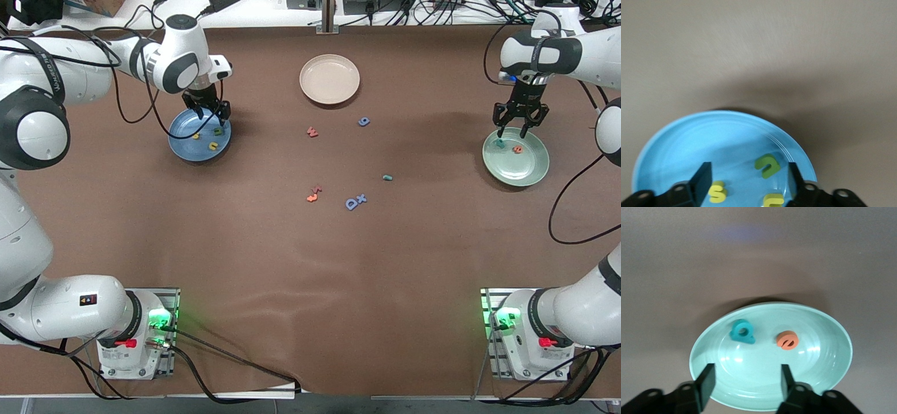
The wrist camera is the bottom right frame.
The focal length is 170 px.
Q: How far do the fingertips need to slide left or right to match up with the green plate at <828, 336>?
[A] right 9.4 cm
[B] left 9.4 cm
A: A
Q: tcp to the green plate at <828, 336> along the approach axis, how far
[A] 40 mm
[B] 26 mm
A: A
